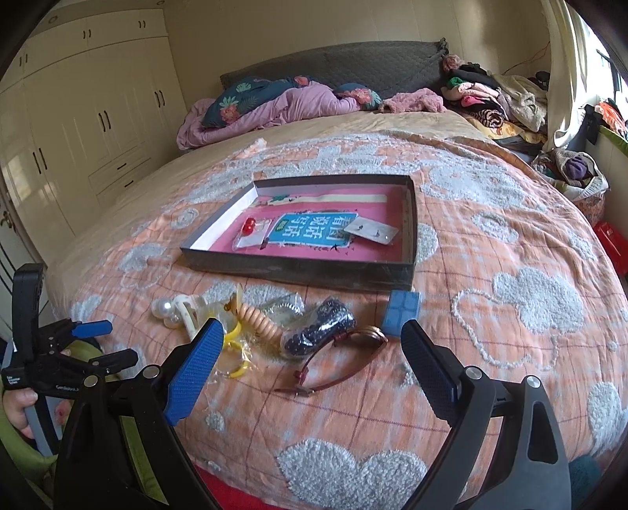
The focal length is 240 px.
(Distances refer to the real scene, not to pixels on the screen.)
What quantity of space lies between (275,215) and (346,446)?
346 mm

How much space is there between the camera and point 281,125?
4.574ft

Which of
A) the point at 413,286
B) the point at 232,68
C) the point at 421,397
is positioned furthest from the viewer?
the point at 232,68

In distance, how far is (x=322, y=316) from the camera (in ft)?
0.700

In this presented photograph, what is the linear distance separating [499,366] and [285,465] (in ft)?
0.640

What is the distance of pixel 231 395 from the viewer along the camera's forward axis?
0.185m

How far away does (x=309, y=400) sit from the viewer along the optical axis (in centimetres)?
17.2

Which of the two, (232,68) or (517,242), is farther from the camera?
(232,68)

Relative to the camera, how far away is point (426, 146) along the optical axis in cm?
61.2

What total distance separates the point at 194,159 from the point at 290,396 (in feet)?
4.343

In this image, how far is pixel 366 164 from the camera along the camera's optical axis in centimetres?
52.9

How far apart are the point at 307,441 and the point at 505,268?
0.276 metres

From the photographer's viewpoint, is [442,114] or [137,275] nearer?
[137,275]

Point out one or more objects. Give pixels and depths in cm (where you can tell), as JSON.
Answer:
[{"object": "small white earring card", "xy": [371, 231], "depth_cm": 29.6}, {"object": "clear bag", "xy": [320, 328]}, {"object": "shallow rectangular cardboard tray", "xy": [302, 270], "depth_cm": 25.4}, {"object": "red bead", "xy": [249, 227], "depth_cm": 34.6}, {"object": "small blue square block", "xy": [404, 312], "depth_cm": 19.8}, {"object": "blue printed card", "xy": [310, 231], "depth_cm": 33.8}]

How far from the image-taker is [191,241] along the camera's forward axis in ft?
1.064

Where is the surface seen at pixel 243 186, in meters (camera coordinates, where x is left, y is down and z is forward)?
(0.167, -0.174, 0.552)

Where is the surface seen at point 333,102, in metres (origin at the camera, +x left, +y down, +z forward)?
(-0.137, -1.002, 1.318)

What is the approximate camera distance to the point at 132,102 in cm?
154.7
